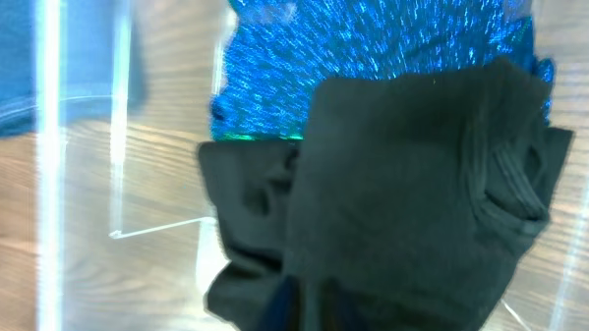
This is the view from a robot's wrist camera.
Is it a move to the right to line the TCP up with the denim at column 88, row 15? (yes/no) no
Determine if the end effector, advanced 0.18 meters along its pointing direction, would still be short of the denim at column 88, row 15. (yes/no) yes
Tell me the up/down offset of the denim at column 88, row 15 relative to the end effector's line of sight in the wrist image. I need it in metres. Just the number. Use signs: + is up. 0.084
